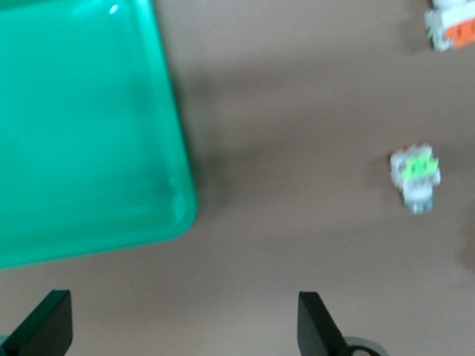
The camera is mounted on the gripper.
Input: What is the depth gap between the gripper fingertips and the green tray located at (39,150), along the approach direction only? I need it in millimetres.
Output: 221mm
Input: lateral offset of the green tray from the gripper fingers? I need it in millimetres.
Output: left: 160mm
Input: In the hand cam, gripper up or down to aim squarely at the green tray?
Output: up
